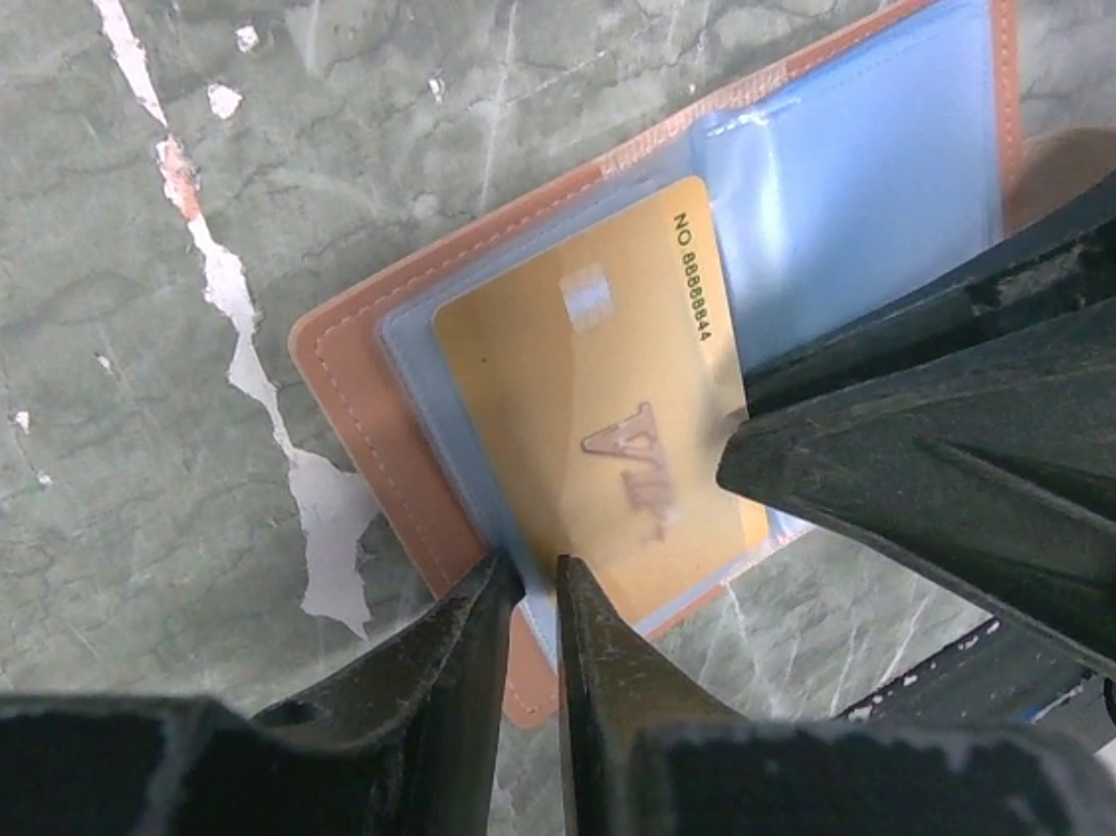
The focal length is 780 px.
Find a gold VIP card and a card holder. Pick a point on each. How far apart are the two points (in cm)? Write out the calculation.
Gold VIP card: pixel (591, 357), depth: about 13.6 cm
Card holder: pixel (754, 133), depth: about 14.2 cm
Gap in the image plane: about 5.2 cm
Depth gap = 14.2 - 13.6 = 0.6 cm
Straight-line distance = sqrt(gap in the image plane^2 + depth gap^2) = sqrt(5.2^2 + 0.6^2) = 5.2 cm
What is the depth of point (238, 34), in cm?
10.3
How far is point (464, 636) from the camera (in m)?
0.100
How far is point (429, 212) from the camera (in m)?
0.123
